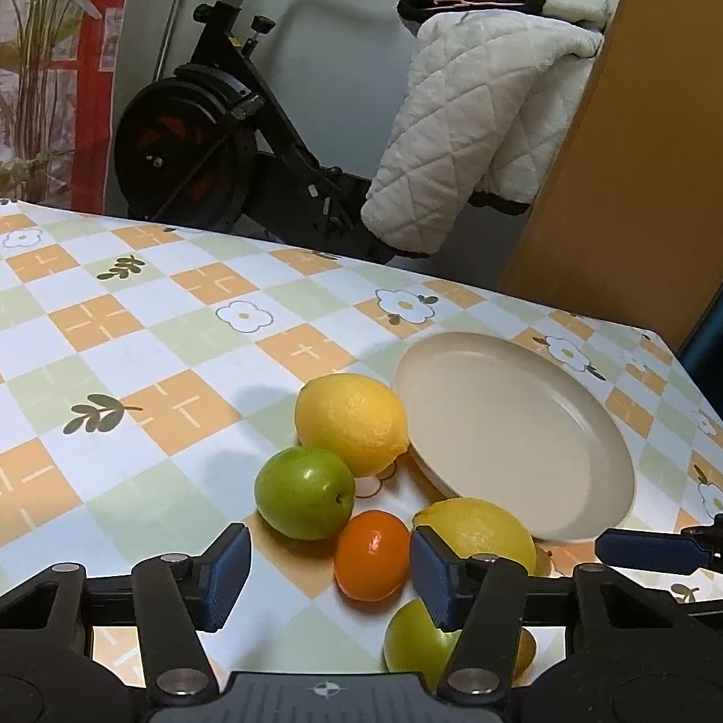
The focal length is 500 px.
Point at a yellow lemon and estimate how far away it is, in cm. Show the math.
Pixel: (348, 415)
Endpoints: (301, 389), (403, 451)
Span in pixels = sqrt((403 - 301)**2 + (451 - 389)**2) = 119 px
Real span ~ 6.3 cm
Distance from the camera = focal length * real span / span in pixels = 500 * 6.3 / 119 = 26.5 cm
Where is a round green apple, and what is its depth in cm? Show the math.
Pixel: (304, 489)
Endpoints: (255, 487), (353, 499)
Span in pixels = sqrt((353 - 255)**2 + (499 - 487)**2) = 99 px
Real span ~ 4.7 cm
Distance from the camera = focal length * real span / span in pixels = 500 * 4.7 / 99 = 23.7 cm
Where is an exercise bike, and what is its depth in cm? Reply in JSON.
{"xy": [190, 164], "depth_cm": 108.9}
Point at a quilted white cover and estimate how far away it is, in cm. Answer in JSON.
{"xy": [495, 80], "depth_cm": 61.0}
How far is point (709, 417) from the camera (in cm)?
46.8
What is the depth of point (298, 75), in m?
1.14
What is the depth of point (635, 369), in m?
0.49
